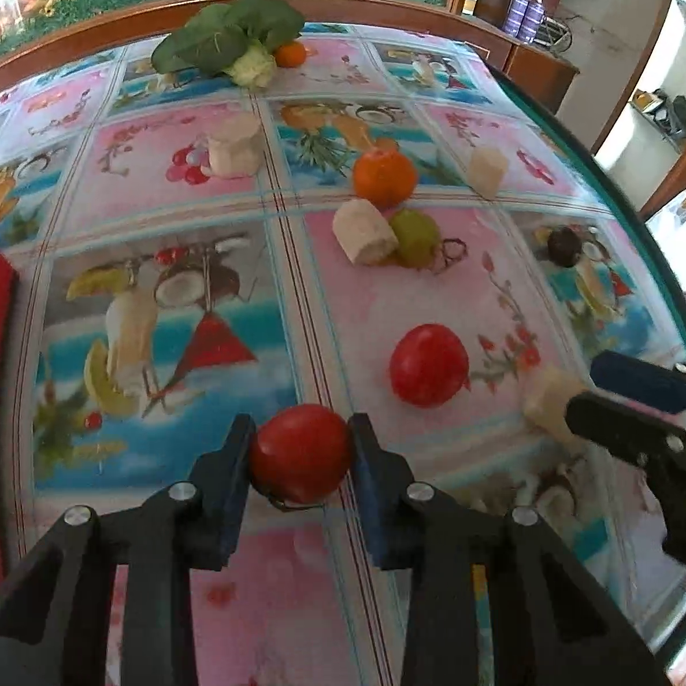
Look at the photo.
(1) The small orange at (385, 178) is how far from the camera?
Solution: approx. 6.7in
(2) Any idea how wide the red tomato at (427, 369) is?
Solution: approx. 1.3in
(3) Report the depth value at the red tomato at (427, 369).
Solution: approx. 4.9in
